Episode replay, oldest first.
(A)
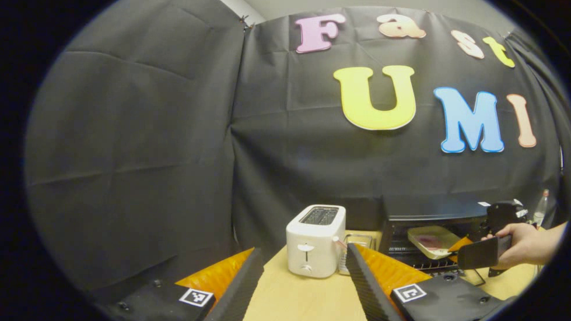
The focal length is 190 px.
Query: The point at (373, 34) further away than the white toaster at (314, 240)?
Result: Yes
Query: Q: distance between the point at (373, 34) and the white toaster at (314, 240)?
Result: 113 cm
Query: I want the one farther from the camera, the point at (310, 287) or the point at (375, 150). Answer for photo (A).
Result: The point at (375, 150)
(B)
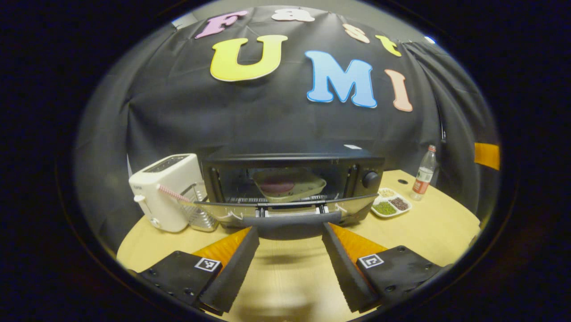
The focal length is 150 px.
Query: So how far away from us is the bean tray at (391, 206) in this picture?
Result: 34 cm
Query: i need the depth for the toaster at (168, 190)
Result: 23 cm
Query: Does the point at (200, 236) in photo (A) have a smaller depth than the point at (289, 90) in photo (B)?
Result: No
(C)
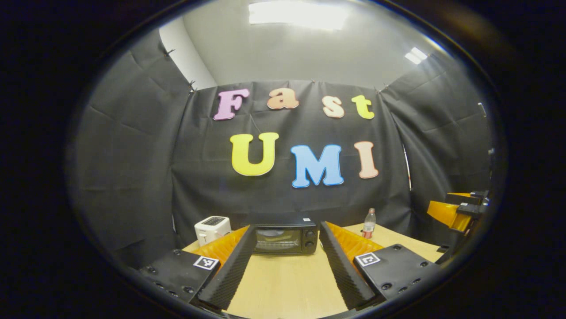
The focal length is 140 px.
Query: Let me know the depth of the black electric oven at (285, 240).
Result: 58 cm
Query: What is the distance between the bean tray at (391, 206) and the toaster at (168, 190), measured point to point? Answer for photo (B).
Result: 61 cm
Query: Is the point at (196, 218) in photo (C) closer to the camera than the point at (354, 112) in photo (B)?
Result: No
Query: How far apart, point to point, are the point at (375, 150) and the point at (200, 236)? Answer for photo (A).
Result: 79 cm
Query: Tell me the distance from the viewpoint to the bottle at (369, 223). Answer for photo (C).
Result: 62 cm
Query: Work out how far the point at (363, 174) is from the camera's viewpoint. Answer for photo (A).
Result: 68 cm
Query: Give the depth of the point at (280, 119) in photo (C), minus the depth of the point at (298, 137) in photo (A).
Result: 31 cm
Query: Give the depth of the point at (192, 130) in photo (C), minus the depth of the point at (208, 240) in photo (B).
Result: 78 cm
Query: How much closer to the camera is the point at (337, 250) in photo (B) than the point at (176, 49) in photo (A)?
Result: 53 cm
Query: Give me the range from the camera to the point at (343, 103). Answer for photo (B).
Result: 55 cm
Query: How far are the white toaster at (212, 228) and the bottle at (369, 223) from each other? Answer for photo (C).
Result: 83 cm
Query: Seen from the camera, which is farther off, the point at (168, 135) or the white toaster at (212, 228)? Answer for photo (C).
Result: The point at (168, 135)
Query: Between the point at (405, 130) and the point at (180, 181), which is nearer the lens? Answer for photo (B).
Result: The point at (180, 181)
